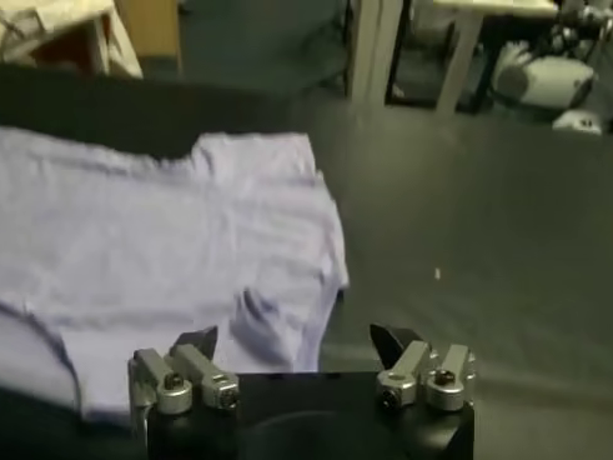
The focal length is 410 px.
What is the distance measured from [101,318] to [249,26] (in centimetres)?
396.7

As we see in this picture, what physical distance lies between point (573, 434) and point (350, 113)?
0.52 meters

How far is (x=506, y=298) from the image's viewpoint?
411 millimetres

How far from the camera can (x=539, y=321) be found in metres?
0.39

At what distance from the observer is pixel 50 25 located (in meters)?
0.98

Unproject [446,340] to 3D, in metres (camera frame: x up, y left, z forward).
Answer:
(-0.097, -0.122, 0.368)

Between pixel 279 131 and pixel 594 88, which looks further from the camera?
pixel 594 88

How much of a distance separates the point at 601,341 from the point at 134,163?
0.55 meters

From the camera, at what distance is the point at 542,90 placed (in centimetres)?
251.2

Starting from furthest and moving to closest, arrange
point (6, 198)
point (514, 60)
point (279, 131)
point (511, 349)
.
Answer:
point (514, 60), point (279, 131), point (6, 198), point (511, 349)

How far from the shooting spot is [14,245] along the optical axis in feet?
1.34

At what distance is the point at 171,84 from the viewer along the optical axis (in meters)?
0.75

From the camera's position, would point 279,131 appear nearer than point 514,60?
Yes

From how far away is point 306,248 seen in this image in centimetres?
44.0

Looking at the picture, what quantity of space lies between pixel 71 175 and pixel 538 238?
1.869 ft

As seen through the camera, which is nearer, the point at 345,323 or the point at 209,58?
the point at 345,323

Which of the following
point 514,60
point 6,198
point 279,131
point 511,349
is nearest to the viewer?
point 511,349

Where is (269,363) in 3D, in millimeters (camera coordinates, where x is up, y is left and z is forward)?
(-105, 30, 322)

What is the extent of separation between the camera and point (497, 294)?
16.27 inches

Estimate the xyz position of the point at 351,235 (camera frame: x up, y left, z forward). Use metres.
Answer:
(-0.006, -0.049, 0.463)

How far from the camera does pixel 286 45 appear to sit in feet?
11.31

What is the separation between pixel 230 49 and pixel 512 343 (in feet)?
11.30

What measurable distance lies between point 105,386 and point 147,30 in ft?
8.90
